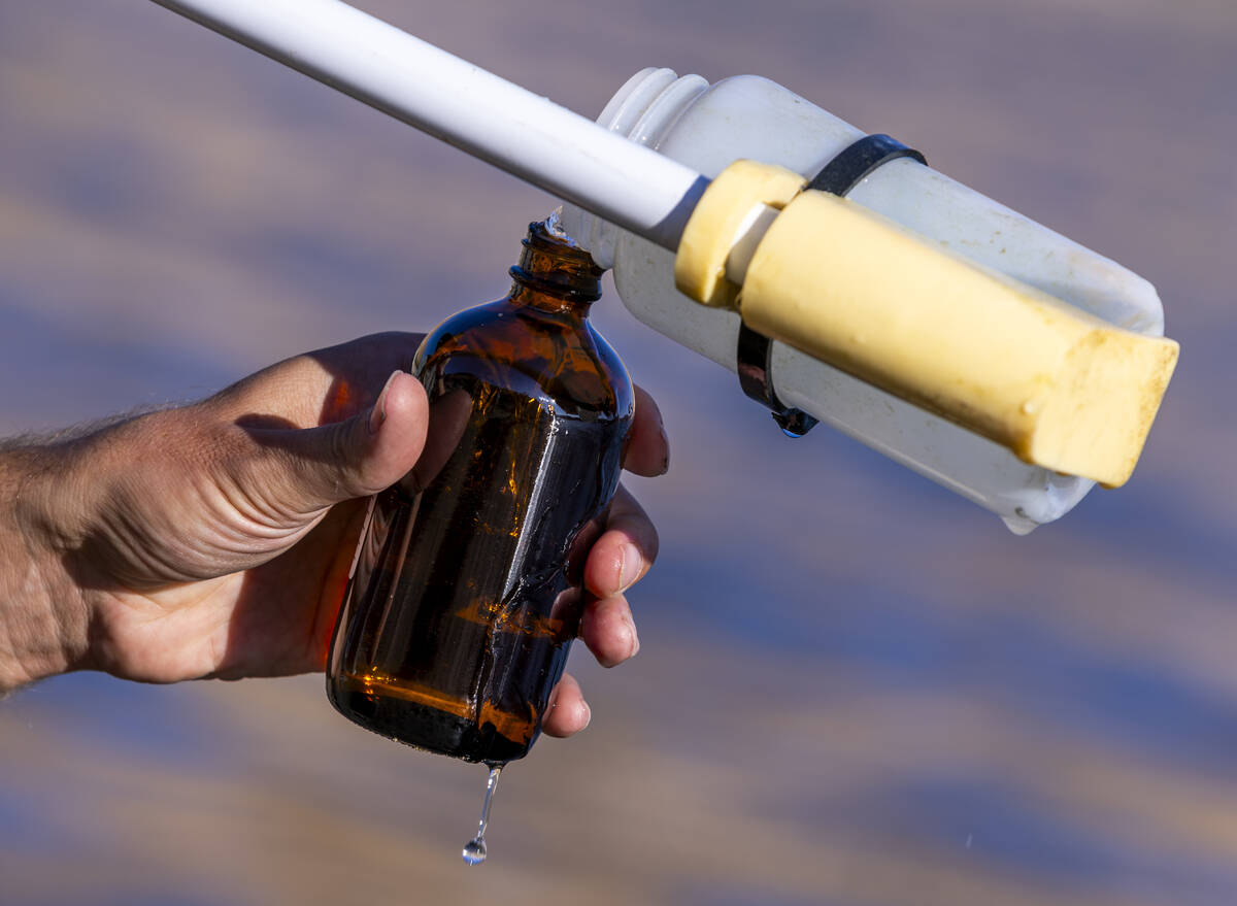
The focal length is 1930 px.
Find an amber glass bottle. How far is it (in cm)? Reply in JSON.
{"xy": [487, 519], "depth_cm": 58.2}
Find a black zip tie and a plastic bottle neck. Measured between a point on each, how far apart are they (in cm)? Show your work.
Black zip tie: at (761, 343), depth ≈ 45.1 cm
Plastic bottle neck: at (639, 127), depth ≈ 47.4 cm
Gap in the image plane ≈ 6.1 cm
Depth gap = 47.4 − 45.1 = 2.3 cm
Straight-line distance = √(gap in the image plane² + depth gap²) = √(6.1² + 2.3²) = 6.5 cm
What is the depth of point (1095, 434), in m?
0.380
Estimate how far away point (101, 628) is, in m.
0.716
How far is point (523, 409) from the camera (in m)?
0.582
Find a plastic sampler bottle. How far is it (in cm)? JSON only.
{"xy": [890, 193], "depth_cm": 45.2}
